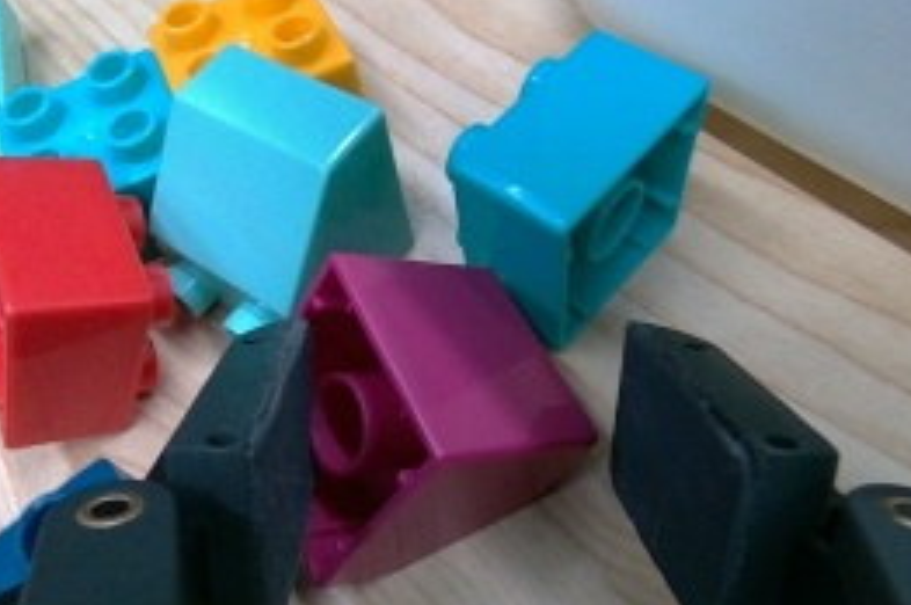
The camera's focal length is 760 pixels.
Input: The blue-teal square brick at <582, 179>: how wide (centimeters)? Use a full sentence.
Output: From the image, the width of the blue-teal square brick at <582, 179> is estimated at 3.8 cm.
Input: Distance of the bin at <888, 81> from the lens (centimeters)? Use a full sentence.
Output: The image puts the bin at <888, 81> at a depth of 9.6 cm.
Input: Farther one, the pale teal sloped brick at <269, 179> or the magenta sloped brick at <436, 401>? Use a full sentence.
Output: From the camera's viewpoint, the farther of the pale teal sloped brick at <269, 179> and the magenta sloped brick at <436, 401> is the pale teal sloped brick.
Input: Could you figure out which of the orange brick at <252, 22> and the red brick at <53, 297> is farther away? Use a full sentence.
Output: Seen from the camera, of the orange brick at <252, 22> and the red brick at <53, 297> the further one is the orange brick.
